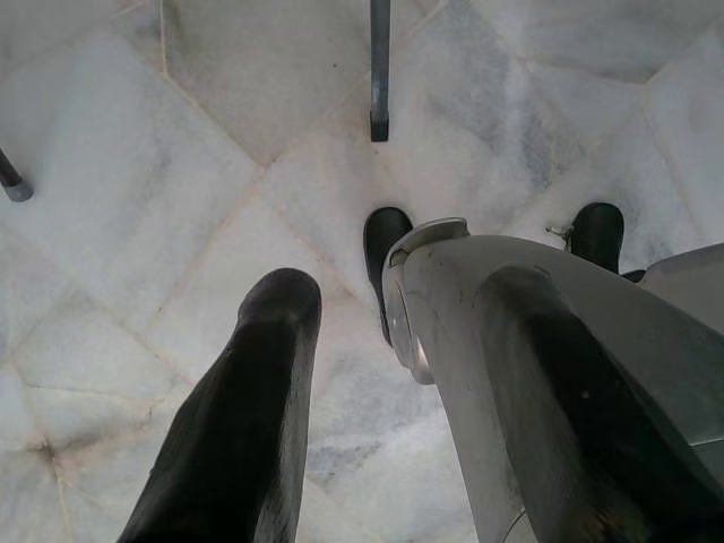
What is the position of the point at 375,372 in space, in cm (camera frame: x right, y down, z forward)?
(1.6, 13.4, 63.2)

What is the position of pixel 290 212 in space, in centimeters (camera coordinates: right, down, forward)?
(-9.4, -8.1, 58.9)

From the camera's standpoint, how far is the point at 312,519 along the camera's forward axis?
0.67 metres

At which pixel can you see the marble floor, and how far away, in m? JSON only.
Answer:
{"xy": [137, 170], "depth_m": 0.574}

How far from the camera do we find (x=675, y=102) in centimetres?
58.1

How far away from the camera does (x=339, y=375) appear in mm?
631

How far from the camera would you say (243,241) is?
59.4 cm

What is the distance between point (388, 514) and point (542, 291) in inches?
26.84

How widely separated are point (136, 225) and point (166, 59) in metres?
0.21

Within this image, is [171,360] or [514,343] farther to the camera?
[171,360]

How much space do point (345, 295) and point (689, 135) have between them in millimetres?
494

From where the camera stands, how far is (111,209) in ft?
1.91

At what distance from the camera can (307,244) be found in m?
0.60

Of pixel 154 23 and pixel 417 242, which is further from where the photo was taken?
pixel 154 23

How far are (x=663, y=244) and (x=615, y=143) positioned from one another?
15.4 centimetres

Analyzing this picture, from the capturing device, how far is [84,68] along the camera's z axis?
1.801 ft

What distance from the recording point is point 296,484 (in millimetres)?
80

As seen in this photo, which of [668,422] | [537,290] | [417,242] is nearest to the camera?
[668,422]
